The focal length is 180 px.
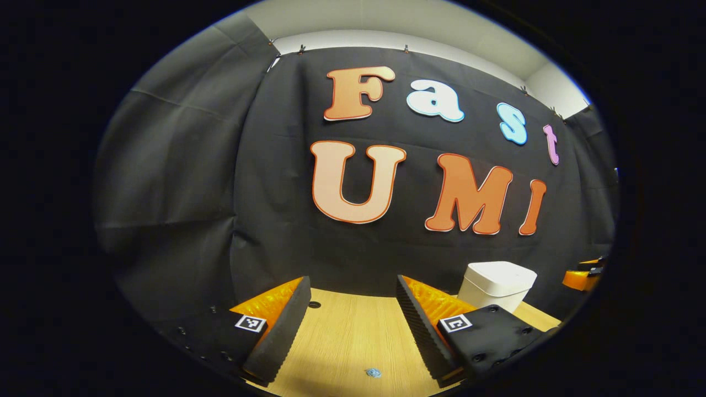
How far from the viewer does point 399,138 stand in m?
0.59

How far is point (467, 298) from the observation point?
1.273 ft

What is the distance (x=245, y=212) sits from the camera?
24.18 inches

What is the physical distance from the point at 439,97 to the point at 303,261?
100.4cm

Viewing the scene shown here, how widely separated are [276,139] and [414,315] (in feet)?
2.58

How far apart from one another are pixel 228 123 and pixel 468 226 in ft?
3.47

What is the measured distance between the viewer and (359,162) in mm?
651

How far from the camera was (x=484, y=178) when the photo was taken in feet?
1.67

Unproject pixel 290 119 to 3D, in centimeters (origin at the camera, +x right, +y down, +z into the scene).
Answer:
(-27.7, -42.5, 69.6)

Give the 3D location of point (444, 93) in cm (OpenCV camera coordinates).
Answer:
(36.3, -48.2, 49.8)

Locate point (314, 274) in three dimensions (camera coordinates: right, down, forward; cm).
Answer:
(-18.0, 40.5, 78.4)

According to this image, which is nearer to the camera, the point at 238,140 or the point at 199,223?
the point at 199,223

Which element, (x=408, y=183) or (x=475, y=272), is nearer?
(x=475, y=272)

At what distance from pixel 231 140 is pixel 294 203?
41.6 centimetres

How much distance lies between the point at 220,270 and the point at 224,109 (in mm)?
734

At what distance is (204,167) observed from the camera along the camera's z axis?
0.46 m

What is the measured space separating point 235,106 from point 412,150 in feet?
2.49

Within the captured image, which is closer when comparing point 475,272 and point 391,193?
point 475,272

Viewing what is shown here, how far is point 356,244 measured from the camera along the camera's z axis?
0.70 m

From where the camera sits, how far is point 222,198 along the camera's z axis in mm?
543

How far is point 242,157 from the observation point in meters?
0.59
